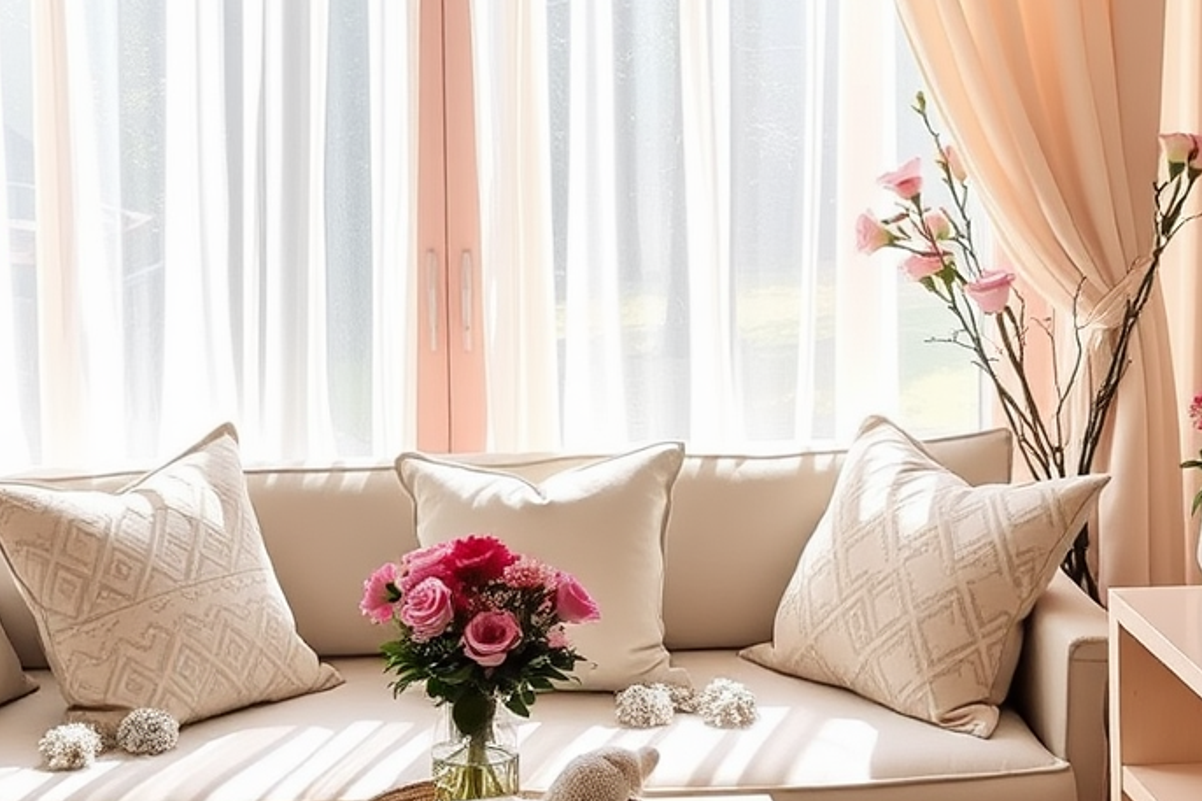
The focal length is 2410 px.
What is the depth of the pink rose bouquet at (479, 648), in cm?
293.2
